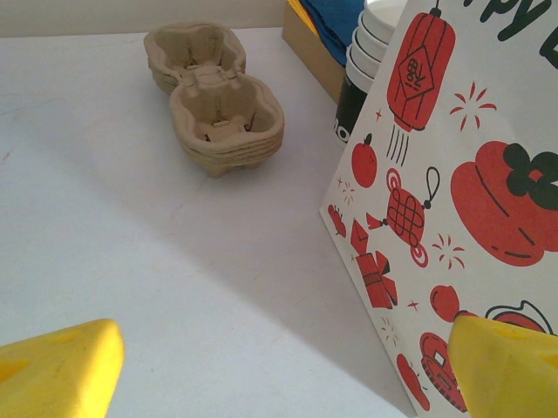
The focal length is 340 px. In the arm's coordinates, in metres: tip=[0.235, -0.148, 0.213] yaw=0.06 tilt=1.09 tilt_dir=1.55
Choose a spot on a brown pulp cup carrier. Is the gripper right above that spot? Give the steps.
Brown pulp cup carrier: at (227, 115)
Going straight down, the gripper lands at: (244, 413)
Gap right in the picture ≈ -0.038 m
Gap up in the picture ≈ 0.286 m
Picture right, in the arm's axes = (cos(yaw), sin(yaw)) = (cos(0.06), sin(0.06)) = (0.998, 0.060)
Picture up, in the arm's axes = (-sin(yaw), cos(yaw)) = (-0.060, 0.998)
Move = gap right × picture right + gap up × picture up = -0.038 × (0.998, 0.060) + 0.286 × (-0.060, 0.998) = (-0.055, 0.283) m
New position = tip + move = (0.235, -0.148) + (-0.055, 0.283) = (0.180, 0.135) m
Distance to move = √((-0.055)² + 0.283²) = 0.288 m
Lined up (within 0.02 m)? 0.288 ≥ 0.02, so no
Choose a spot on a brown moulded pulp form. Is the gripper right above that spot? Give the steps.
Brown moulded pulp form: at (179, 48)
Going straight down, the gripper lands at: (244, 413)
Gap right in the picture ≈ -0.106 m
Gap up in the picture ≈ 0.376 m
Picture right, in the arm's axes = (cos(yaw), sin(yaw)) = (cos(0.06), sin(0.06)) = (0.998, 0.060)
Picture up, in the arm's axes = (-sin(yaw), cos(yaw)) = (-0.060, 0.998)
Move = gap right × picture right + gap up × picture up = -0.106 × (0.998, 0.060) + 0.376 × (-0.060, 0.998) = (-0.128, 0.369) m
New position = tip + move = (0.235, -0.148) + (-0.128, 0.369) = (0.107, 0.221) m
Distance to move = √((-0.128)² + 0.369²) = 0.391 m
Lined up (within 0.02 m)? 0.391 ≥ 0.02, so no
